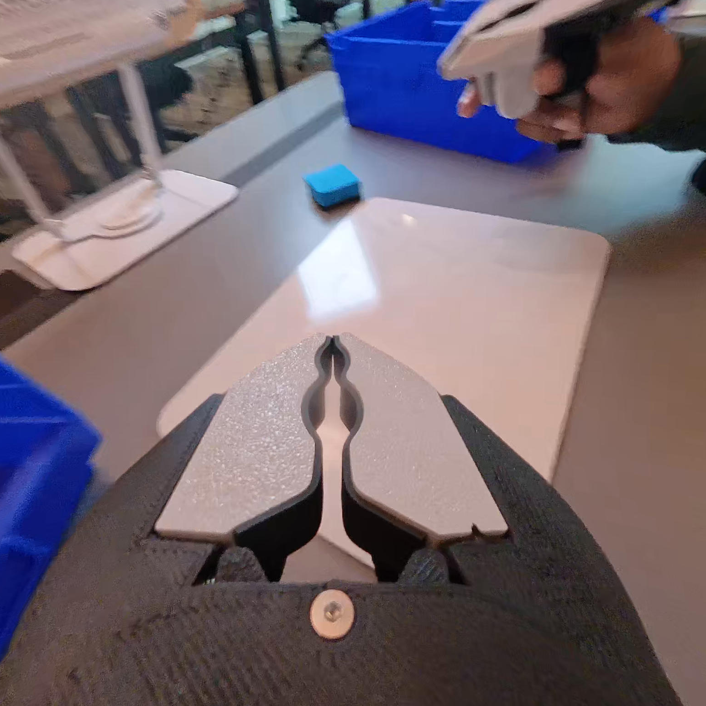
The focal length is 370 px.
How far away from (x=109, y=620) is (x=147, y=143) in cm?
51.7

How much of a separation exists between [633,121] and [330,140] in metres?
0.357

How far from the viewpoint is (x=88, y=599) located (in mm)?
52

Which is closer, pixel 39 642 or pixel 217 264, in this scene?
pixel 39 642

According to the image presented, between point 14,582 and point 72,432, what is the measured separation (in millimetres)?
69

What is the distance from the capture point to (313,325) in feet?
0.945

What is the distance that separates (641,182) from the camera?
0.377 meters

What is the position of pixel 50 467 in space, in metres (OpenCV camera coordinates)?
(-0.151, 0.057, 0.174)

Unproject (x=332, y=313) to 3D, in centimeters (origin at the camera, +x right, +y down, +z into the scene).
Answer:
(-1.8, -3.1, 29.5)

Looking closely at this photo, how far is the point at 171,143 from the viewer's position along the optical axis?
246.1 centimetres

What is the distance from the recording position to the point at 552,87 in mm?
261

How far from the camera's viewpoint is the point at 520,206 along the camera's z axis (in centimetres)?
37.1

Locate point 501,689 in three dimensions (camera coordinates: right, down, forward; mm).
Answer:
(17, 40, 43)

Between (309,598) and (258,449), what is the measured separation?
34 millimetres

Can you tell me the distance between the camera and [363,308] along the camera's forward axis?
296mm

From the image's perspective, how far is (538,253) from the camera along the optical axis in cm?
32.0

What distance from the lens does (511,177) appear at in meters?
0.408

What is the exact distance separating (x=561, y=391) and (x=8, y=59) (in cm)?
45.1

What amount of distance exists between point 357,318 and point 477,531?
232mm
